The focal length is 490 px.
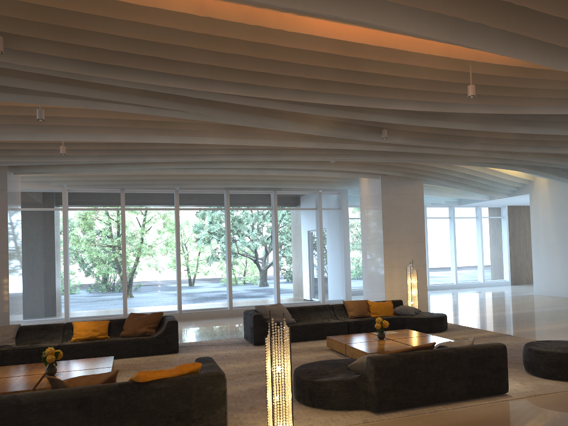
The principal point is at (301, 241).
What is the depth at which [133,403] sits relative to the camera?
4203 millimetres

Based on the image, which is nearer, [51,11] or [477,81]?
[51,11]

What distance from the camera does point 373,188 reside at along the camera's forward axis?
42.3 feet

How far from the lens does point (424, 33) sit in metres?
4.22

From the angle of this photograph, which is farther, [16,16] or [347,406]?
[347,406]

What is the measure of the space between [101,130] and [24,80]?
2298 millimetres

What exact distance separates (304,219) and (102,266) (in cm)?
574

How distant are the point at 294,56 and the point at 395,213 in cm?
778

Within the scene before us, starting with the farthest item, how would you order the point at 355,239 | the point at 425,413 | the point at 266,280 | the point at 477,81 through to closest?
the point at 355,239, the point at 266,280, the point at 477,81, the point at 425,413

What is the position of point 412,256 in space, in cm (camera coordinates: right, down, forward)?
(290, 39, 1274)

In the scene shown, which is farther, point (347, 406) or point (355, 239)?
point (355, 239)

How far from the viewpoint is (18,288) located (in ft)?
34.6

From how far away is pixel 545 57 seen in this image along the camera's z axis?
5.05 m

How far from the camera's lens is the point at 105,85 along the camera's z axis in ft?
18.3

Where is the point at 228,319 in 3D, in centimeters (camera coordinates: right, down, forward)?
(-190, 206, 1295)

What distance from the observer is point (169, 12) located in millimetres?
4640

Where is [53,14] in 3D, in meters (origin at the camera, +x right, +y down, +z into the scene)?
(-2.18, -1.99, 4.33)

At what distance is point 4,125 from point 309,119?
4468mm

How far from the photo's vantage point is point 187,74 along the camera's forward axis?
520cm

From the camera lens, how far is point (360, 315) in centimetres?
1006

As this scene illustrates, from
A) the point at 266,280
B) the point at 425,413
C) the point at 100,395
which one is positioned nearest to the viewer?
the point at 100,395

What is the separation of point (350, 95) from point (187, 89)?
200 cm

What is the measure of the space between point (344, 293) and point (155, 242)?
5687mm
